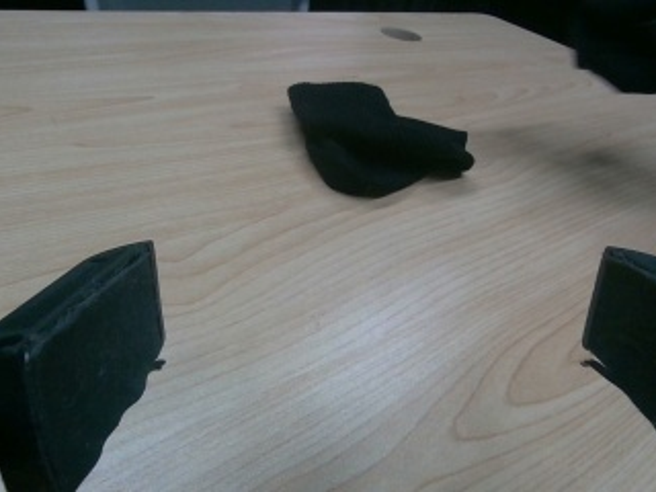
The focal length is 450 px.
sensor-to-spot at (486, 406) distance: 16 cm
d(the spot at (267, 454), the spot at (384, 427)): 4 cm
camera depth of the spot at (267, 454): 14 cm
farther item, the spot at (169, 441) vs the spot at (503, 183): the spot at (503, 183)
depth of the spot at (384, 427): 15 cm
